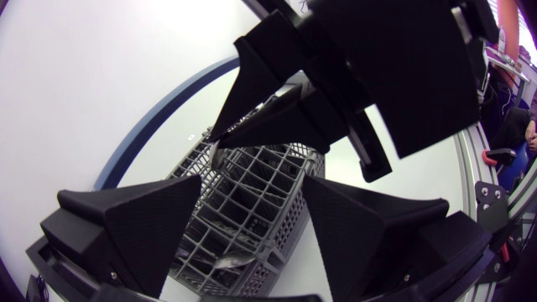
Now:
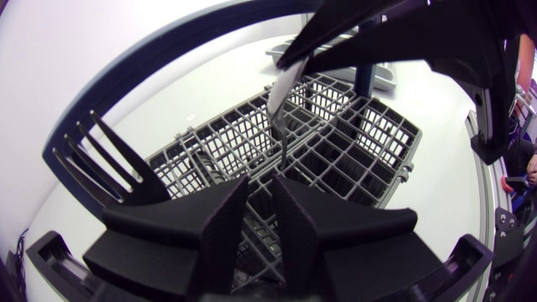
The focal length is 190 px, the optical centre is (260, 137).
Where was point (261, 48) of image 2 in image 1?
hidden
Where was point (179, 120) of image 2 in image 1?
[181, 141]
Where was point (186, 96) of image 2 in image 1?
[185, 119]
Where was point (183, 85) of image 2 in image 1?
[181, 110]
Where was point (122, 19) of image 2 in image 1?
[117, 56]
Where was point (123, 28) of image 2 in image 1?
[120, 63]
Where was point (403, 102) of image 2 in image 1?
hidden
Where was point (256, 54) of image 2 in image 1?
hidden
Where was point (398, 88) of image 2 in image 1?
hidden
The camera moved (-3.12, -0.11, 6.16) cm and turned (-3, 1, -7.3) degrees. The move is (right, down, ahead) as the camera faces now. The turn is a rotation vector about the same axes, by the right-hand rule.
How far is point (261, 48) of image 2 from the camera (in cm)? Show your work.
In image 1: hidden, so can't triangulate
Estimated depth ≈ 70.9 cm
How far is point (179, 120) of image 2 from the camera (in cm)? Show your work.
In image 1: (181, 141)
Lens distortion: small
Corrected for the turn = (181, 141) rotated by (3, -1, 7.3) degrees = (178, 121)
Shift in x = 178 - 179 = -1 px, too small to triangulate
Estimated depth ≈ 41.0 cm
